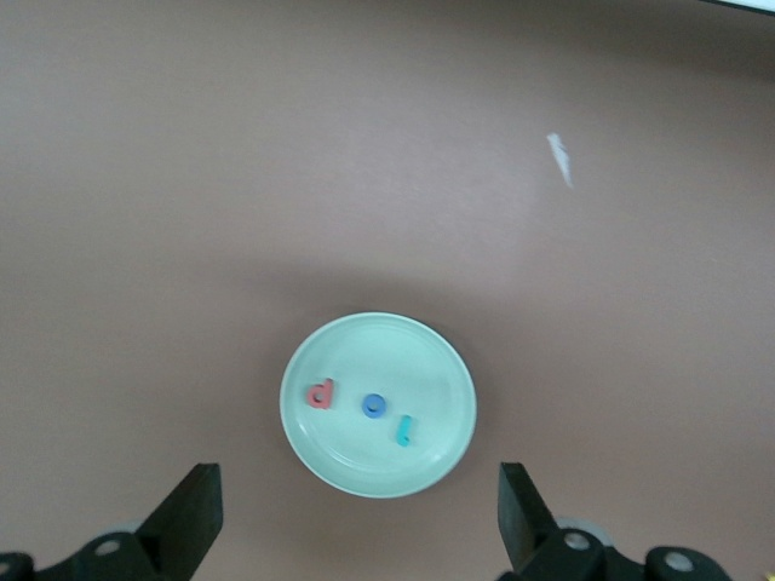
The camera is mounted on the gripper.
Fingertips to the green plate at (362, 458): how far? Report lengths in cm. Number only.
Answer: 36.1
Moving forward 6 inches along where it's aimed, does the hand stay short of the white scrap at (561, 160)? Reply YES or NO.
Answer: YES
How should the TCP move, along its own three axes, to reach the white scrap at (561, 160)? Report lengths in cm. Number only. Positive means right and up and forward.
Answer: [17.4, 16.7, 30.5]
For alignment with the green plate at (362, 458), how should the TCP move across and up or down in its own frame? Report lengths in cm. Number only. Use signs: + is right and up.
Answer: [-2.1, -14.3]
